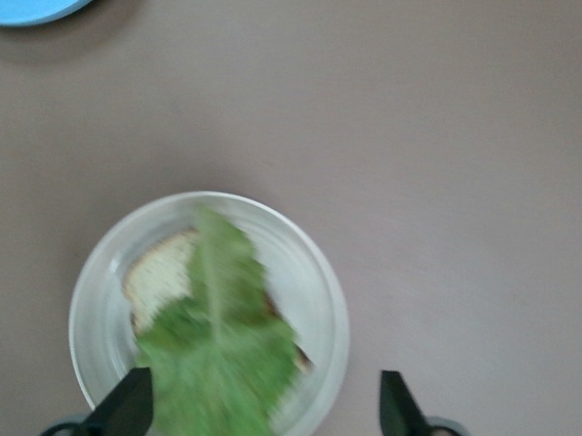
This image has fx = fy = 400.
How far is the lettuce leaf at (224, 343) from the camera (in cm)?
29.1
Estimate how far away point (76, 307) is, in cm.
28.8
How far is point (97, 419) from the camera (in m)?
0.12
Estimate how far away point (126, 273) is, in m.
0.30
